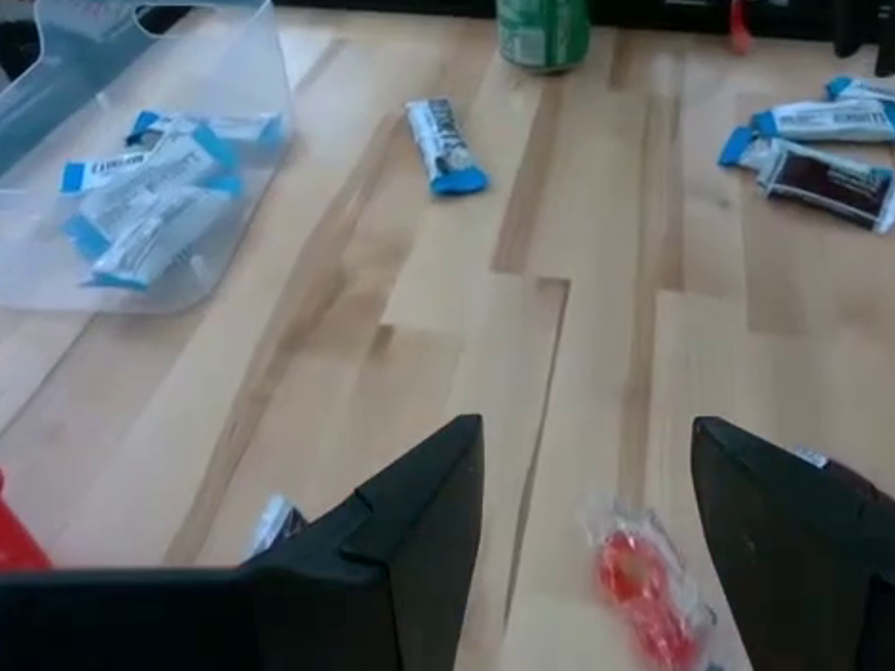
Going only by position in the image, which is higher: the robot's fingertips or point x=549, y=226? In the image, point x=549, y=226 appears higher than the robot's fingertips.
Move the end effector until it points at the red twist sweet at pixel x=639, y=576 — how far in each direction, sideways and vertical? Needs 27 millimeters to the right and 98 millimeters down to point at the red twist sweet at pixel x=639, y=576.
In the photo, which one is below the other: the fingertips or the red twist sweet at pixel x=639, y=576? The red twist sweet at pixel x=639, y=576 appears below the fingertips in the photo.
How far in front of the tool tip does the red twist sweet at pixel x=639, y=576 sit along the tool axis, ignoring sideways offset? Still 78 millimeters.
